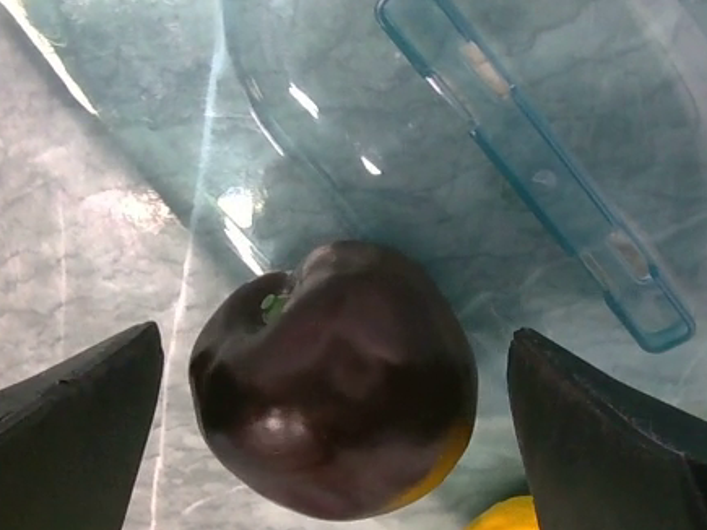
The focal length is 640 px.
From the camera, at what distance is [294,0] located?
0.148 m

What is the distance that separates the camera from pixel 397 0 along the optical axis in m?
0.143

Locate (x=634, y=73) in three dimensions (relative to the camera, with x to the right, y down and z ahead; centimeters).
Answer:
(6.1, -4.2, 13.8)

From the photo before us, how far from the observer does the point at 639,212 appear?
15.1cm

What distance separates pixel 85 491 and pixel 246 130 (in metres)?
0.094

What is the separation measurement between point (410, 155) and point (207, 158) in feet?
0.181

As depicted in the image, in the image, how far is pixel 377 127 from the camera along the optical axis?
15.7 centimetres

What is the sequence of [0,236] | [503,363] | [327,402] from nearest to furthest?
[327,402], [503,363], [0,236]

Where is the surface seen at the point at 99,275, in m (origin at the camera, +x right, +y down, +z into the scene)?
(-0.079, 0.003, 0.199)

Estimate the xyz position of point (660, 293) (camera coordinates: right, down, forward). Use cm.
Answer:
(7.7, 0.7, 15.9)

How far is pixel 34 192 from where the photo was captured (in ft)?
0.625

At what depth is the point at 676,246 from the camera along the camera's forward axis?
0.502ft

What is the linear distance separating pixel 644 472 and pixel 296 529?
0.580ft

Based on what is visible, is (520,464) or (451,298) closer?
(451,298)

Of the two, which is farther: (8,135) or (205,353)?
(8,135)

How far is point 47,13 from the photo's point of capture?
6.44 inches

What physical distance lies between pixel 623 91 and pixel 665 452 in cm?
9.0

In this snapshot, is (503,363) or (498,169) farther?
(503,363)

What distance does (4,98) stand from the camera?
0.585 feet

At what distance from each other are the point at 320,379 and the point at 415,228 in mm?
53

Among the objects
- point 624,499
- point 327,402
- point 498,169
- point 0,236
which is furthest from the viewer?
point 0,236

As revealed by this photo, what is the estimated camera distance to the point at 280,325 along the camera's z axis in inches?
5.46

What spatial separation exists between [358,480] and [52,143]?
126 mm
